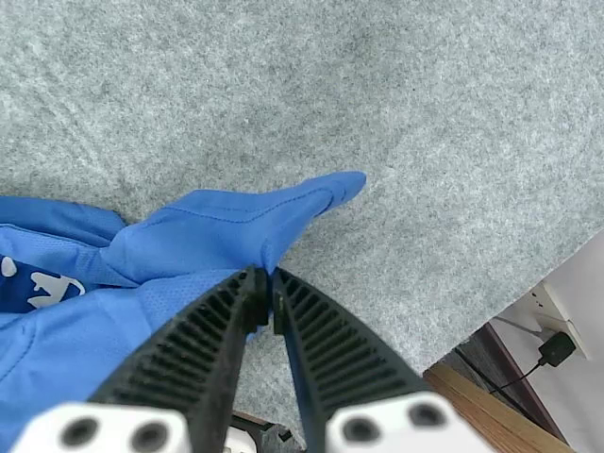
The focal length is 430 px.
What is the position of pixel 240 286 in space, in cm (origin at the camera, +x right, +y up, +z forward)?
(-1.6, -1.9, 12.5)

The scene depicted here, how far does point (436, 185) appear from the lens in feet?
0.920

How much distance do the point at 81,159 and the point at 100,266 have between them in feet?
0.250

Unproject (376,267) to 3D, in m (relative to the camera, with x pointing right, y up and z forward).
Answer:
(0.051, -0.030, 0.274)

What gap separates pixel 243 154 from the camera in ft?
0.868

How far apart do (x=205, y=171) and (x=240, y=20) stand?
0.096 m

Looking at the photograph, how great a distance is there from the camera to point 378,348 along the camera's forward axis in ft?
0.320

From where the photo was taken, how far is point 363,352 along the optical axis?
0.098 metres

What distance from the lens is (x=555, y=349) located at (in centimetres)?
78.7

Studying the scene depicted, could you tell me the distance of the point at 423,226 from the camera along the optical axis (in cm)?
27.8

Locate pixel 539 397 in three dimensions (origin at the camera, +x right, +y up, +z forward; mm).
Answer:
(569, -413, 1006)

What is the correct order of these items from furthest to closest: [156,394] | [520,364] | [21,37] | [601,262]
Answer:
[520,364] → [601,262] → [21,37] → [156,394]

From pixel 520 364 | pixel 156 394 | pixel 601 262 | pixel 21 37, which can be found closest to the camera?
pixel 156 394

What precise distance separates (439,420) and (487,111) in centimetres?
25.6

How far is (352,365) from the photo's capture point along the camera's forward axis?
9.6 cm

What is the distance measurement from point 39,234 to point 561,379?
1.041 metres

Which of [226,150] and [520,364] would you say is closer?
[226,150]

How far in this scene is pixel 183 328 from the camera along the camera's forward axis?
0.104m

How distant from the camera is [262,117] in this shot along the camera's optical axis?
0.267 meters

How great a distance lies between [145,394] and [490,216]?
25.7 cm

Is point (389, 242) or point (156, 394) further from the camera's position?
point (389, 242)

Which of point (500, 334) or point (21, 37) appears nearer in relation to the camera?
point (21, 37)

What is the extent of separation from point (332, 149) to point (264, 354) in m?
0.134
